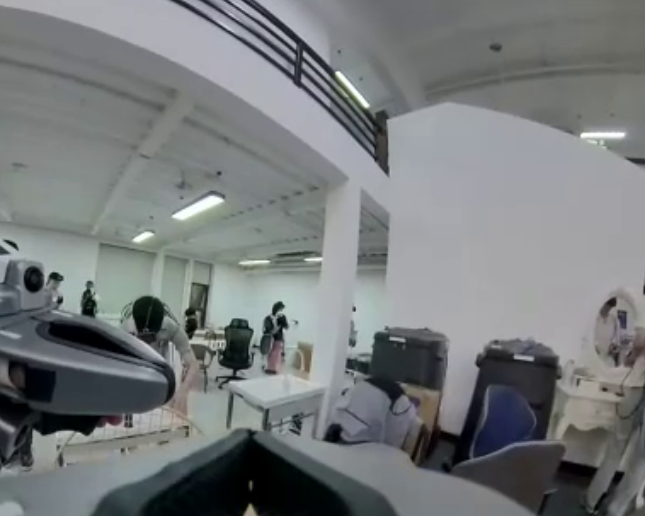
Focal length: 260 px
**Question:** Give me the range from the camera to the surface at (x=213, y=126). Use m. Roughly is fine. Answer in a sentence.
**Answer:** The camera sees the surface at (x=213, y=126) at a depth of 2.0 m.

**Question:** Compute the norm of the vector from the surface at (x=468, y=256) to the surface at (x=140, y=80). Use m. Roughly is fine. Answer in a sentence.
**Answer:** Between the surface at (x=468, y=256) and the surface at (x=140, y=80), the distance is 3.2 m.

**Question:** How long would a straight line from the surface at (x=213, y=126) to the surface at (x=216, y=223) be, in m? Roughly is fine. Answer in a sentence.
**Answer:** The distance of the surface at (x=213, y=126) from the surface at (x=216, y=223) is about 2.6 m.

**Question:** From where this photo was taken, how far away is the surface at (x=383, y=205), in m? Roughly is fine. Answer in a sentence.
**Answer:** Along the camera's viewing axis, the surface at (x=383, y=205) is 3.1 m out.

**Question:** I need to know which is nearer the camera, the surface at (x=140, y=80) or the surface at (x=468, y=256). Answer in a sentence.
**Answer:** For the surface at (x=140, y=80) versus the surface at (x=468, y=256), closer to the camera is the surface at (x=140, y=80).

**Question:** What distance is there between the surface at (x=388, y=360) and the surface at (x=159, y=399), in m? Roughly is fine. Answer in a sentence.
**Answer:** A string stretched from the surface at (x=388, y=360) to the surface at (x=159, y=399) would measure 2.2 m.

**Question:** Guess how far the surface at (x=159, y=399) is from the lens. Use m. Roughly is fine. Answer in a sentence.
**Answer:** The distance from the camera to the surface at (x=159, y=399) comes out to 0.1 m.

